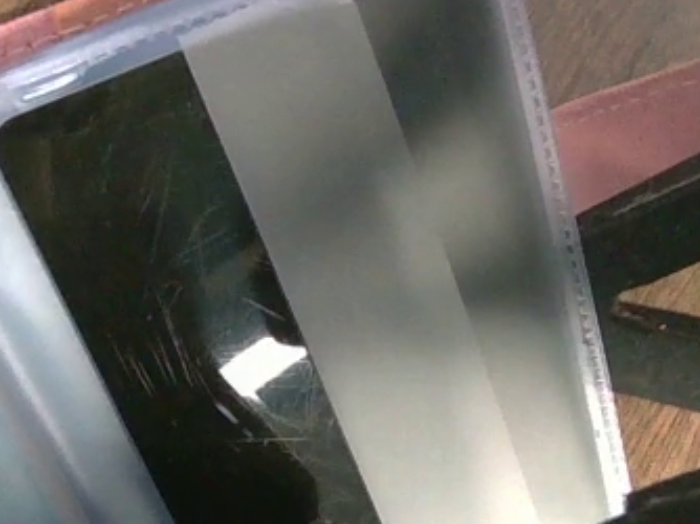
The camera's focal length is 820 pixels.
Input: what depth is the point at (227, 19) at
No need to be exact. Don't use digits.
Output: eight centimetres
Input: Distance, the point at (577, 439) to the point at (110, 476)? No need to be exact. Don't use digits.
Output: six centimetres
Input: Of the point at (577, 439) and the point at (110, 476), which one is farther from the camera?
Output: the point at (577, 439)
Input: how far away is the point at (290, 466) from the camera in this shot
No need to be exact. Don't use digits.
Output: nine centimetres
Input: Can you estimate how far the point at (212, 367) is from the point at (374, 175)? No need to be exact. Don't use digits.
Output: three centimetres
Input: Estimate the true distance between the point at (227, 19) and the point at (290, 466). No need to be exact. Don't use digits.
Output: five centimetres
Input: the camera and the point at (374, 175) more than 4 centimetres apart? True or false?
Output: true
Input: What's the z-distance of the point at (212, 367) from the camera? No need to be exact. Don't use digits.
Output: nine centimetres
